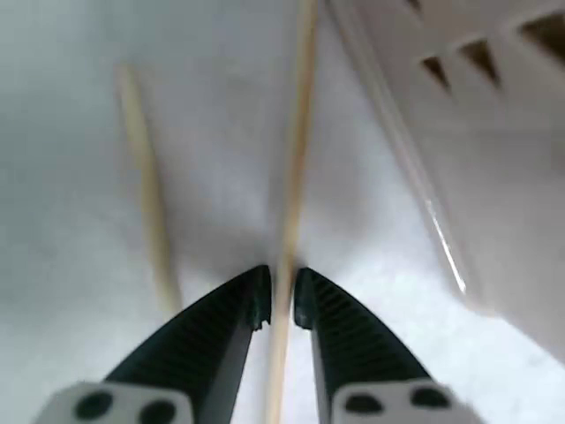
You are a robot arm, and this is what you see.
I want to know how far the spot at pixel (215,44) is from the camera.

Depth: 13.0 cm.

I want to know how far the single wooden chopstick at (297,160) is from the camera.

Depth: 14.2 cm.

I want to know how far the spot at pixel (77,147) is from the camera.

Depth: 13.4 cm.

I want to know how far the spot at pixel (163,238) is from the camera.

Depth: 14.4 cm.

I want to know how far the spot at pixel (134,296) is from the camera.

Depth: 14.9 cm.

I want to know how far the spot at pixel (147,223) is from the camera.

Depth: 14.2 cm.

